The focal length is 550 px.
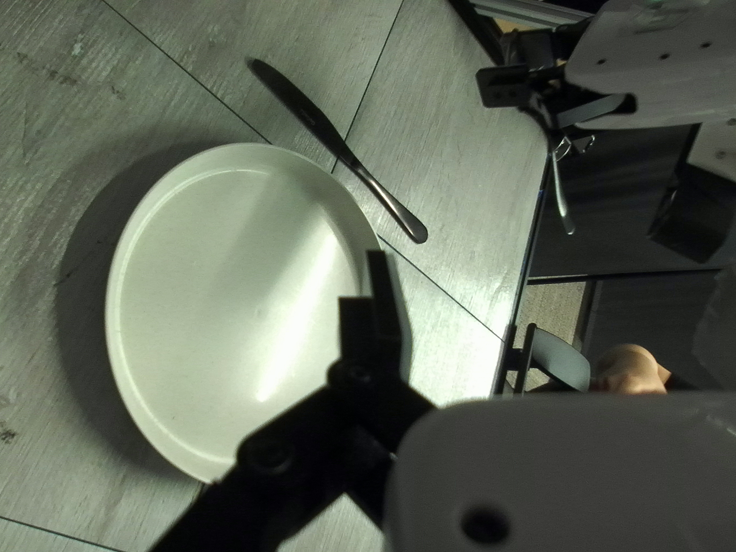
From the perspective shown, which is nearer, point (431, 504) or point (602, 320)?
point (431, 504)

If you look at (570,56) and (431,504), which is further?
(570,56)

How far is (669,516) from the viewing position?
0.221 ft

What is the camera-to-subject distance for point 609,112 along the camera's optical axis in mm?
374

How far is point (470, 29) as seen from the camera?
2.204ft

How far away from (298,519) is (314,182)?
1.271 feet

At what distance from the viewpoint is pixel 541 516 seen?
0.07m

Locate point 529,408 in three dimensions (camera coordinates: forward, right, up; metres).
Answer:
(0.081, 0.023, -0.019)

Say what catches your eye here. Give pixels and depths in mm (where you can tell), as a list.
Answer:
- person (633,370)
- plate (228,318): 408 mm

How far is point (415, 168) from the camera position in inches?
23.10

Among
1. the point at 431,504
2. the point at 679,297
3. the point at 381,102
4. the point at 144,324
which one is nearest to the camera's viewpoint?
the point at 431,504

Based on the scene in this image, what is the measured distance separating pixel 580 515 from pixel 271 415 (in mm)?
381

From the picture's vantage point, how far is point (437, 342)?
582mm

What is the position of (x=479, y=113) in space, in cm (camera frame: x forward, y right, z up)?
(68.5, 13.4, 19.8)

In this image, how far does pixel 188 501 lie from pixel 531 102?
370 mm

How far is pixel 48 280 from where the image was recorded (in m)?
0.33

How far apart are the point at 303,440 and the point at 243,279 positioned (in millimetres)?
336

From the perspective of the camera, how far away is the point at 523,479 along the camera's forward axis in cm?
7.1
